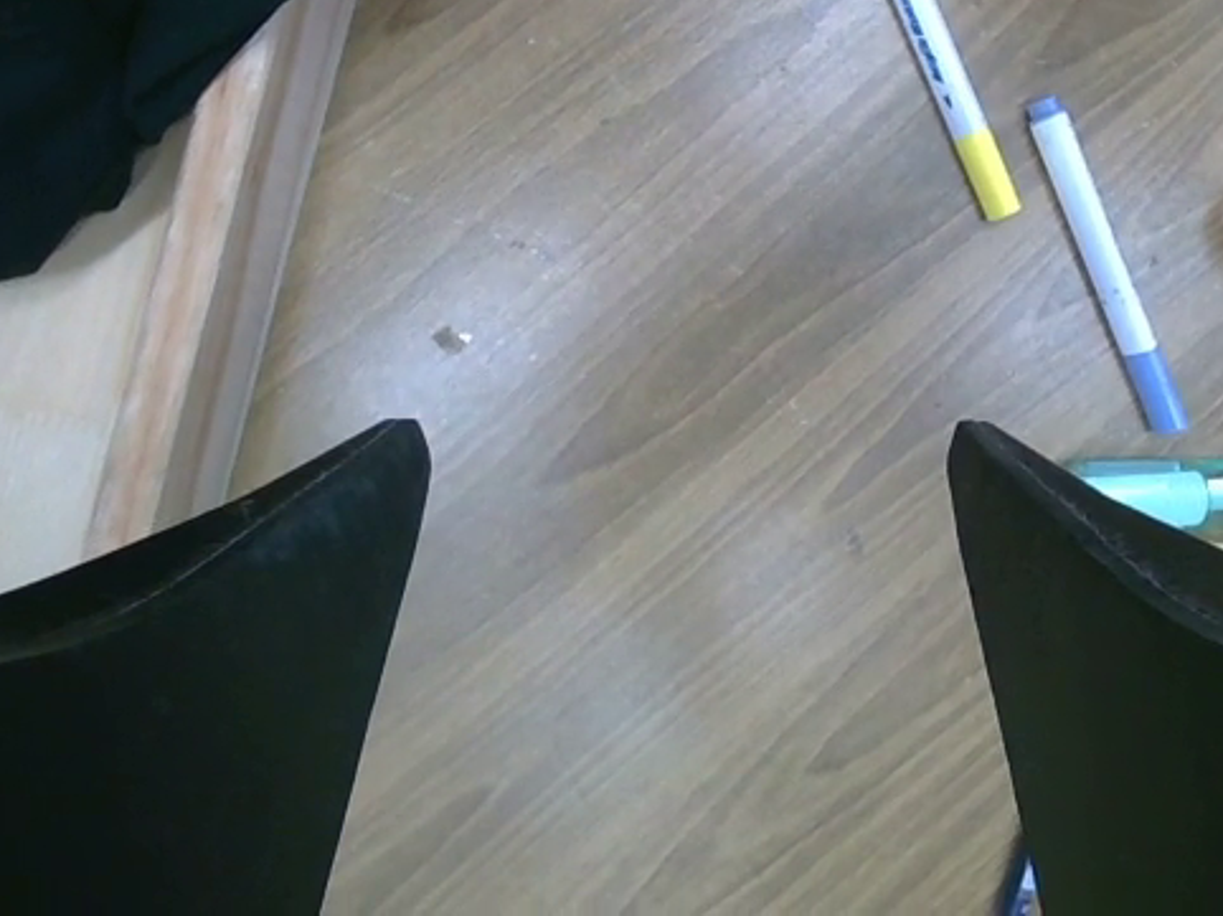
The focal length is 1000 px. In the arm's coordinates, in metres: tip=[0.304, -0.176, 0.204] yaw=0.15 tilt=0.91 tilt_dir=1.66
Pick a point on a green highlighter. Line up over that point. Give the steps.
Green highlighter: pixel (1191, 496)
Going straight down, the gripper lands at: (667, 392)
Gap right in the image ≈ 0.177 m
Gap up in the image ≈ -0.035 m
Image right, in the arm's axes = (cos(yaw), sin(yaw)) = (cos(0.15), sin(0.15)) = (0.989, 0.149)
Image up, in the arm's axes = (-sin(yaw), cos(yaw)) = (-0.149, 0.989)
Move = gap right × image right + gap up × image up = 0.177 × (0.989, 0.149) + (-0.035) × (-0.149, 0.989) = (0.180, -0.008) m
New position = tip + move = (0.304, -0.176) + (0.180, -0.008) = (0.484, -0.184) m
Distance to move = √(0.180² + (-0.008)²) = 0.180 m
Lined up before the move (within 0.02 m)? 0.180 ≥ 0.02, so no
